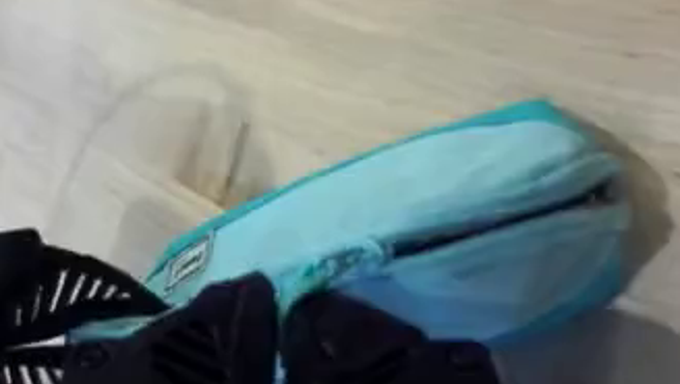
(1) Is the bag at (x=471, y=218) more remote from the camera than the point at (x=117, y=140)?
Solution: No.
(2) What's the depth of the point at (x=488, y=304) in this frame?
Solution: 24 cm.
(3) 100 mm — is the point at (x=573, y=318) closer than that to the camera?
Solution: No.
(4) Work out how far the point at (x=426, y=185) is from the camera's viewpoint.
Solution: 25 cm.
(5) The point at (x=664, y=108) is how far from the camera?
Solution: 27 cm.
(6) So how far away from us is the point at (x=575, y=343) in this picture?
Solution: 28 cm.
